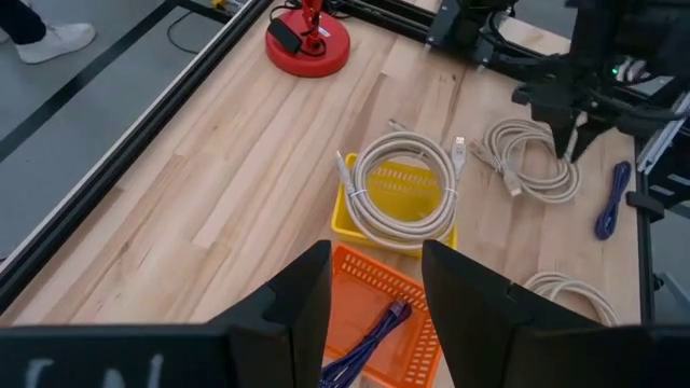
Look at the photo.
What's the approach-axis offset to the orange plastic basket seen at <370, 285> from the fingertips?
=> For the fingertips to be even with the orange plastic basket seen at <370, 285>, the arm must advance 274 mm.
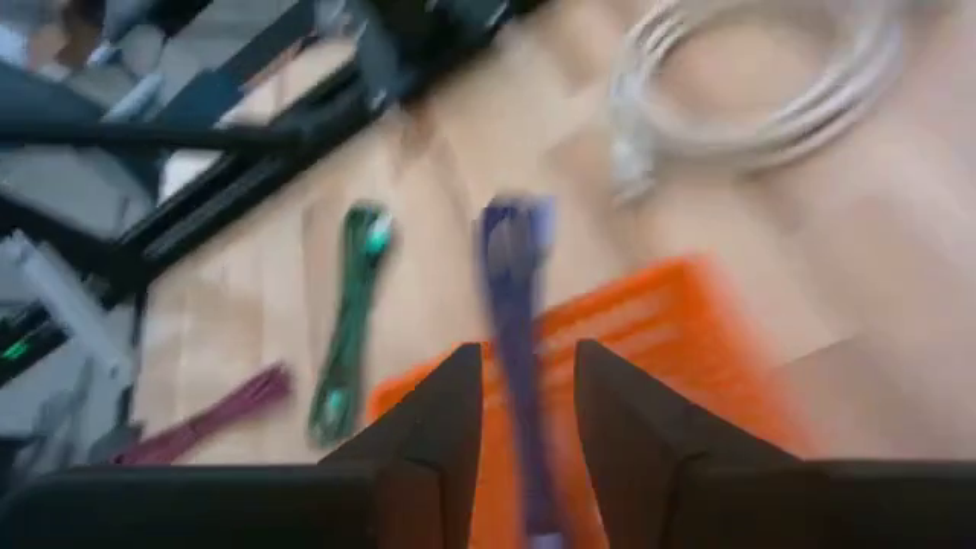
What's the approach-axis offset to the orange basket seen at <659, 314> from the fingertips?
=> For the fingertips to be even with the orange basket seen at <659, 314>, the arm must advance 90 mm.
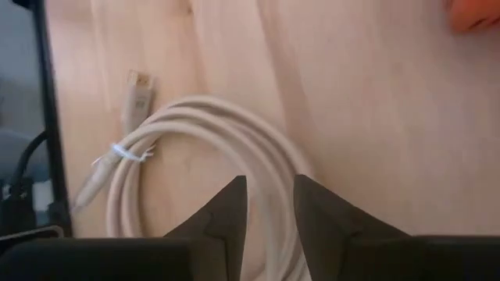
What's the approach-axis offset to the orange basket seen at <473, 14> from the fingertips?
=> For the fingertips to be even with the orange basket seen at <473, 14>, the arm must advance 24 mm.
